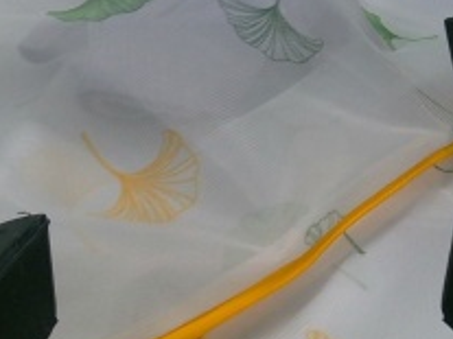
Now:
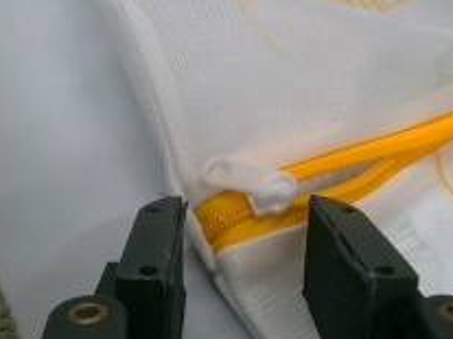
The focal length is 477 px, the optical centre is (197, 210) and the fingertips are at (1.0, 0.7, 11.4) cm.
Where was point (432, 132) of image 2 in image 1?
[182, 336]
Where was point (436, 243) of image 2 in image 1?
out of view
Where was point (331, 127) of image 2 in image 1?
out of view
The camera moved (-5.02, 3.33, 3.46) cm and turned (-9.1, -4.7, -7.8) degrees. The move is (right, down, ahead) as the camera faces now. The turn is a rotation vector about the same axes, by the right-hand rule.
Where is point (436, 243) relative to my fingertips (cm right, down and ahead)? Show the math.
Same point in image 1: out of view, so can't triangulate
Depth ≈ 10.6 cm
Right of the camera = (x - centre x) · depth / focal length = (436 - 197) · 10.6 / 477 = 5.3 cm
Down from the camera = (y - centre y) · depth / focal length = (243 - 210) · 10.6 / 477 = 0.7 cm
From the fingertips = (right, down, depth) - fingertips = (5.3, 0.7, 10.6) - (1.0, 0.7, 11.4) = (4.3, 0.0, -0.8) cm
Would the fingertips close on that exact spot? maybe
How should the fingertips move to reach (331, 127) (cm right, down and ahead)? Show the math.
Same point in image 1: out of view, so can't triangulate
Depth ≈ 11.2 cm
Right of the camera = (x - centre x) · depth / focal length = (331 - 197) · 11.2 / 477 = 3.1 cm
Down from the camera = (y - centre y) · depth / focal length = (127 - 210) · 11.2 / 477 = -1.9 cm
From the fingertips = (right, down, depth) - fingertips = (3.1, -1.9, 11.2) - (1.0, 0.7, 11.4) = (2.1, -2.6, -0.2) cm
Would the fingertips close on that exact spot? no
